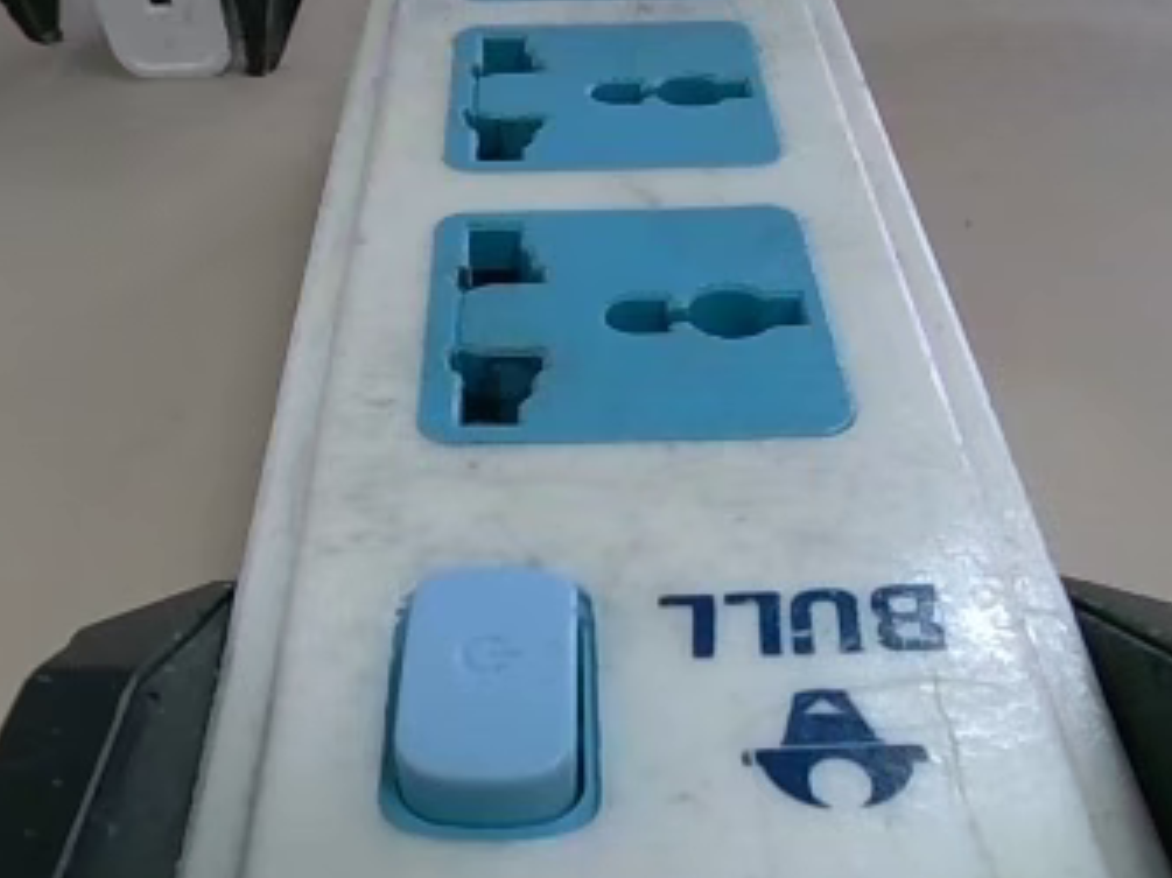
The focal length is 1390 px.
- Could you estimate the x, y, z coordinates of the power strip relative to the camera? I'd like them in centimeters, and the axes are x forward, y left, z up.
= (7.6, -1.0, -1.7)
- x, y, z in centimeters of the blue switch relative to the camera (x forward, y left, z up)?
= (7.7, 0.1, -1.3)
